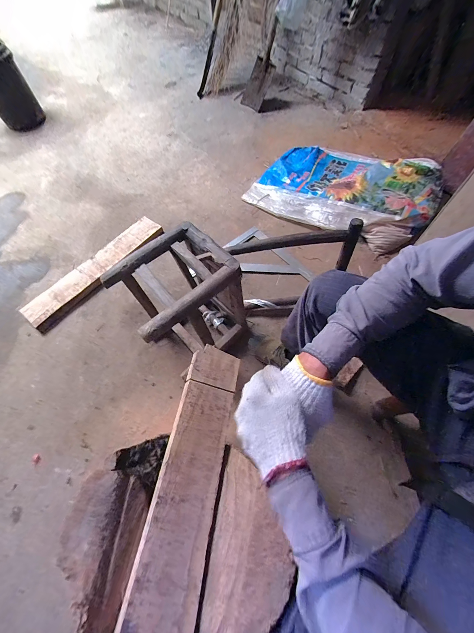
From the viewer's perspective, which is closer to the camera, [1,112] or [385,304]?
[385,304]

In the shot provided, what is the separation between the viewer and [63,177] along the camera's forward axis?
1499 mm

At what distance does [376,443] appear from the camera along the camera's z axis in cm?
78.3

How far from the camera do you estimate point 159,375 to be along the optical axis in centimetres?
90.6

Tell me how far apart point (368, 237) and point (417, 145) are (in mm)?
752

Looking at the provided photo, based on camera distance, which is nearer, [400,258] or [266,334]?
[400,258]

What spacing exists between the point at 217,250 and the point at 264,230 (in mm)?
607

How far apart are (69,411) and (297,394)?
2.766ft

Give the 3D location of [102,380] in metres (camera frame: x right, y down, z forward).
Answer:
(-0.483, 0.229, 0.896)

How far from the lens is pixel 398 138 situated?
4.524ft

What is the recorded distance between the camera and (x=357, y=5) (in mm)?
1229

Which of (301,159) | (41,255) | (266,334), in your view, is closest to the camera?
(266,334)

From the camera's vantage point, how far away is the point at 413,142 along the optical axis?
53.04 inches

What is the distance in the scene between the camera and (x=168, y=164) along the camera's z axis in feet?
4.90

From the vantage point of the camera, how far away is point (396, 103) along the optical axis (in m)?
1.43

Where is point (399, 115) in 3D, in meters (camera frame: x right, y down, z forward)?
(0.938, -1.155, 1.433)

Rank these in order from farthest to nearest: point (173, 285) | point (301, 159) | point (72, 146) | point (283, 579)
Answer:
point (72, 146), point (301, 159), point (173, 285), point (283, 579)

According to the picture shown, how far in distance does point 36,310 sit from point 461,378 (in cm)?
129.4

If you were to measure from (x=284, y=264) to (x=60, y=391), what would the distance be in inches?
39.08

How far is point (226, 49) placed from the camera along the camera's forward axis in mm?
1544

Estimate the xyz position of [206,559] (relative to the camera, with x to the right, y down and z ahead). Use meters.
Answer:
(-0.052, 0.414, 0.425)

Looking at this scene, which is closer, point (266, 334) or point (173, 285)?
point (266, 334)

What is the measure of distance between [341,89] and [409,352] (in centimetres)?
182.0
